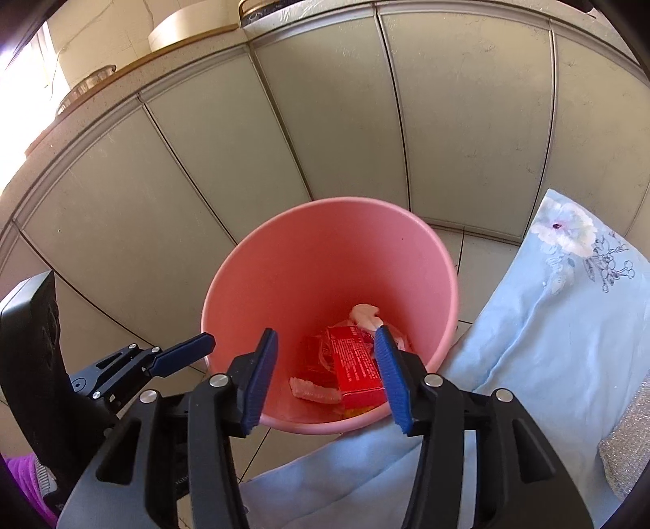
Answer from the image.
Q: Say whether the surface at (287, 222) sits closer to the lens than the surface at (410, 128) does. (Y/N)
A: Y
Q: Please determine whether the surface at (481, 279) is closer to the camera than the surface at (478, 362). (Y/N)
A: N
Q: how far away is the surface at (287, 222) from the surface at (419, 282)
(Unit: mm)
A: 155mm
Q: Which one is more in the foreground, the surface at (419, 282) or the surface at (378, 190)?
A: the surface at (419, 282)
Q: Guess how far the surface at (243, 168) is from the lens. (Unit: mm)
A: 636mm
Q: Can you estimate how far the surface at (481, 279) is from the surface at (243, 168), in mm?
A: 770mm
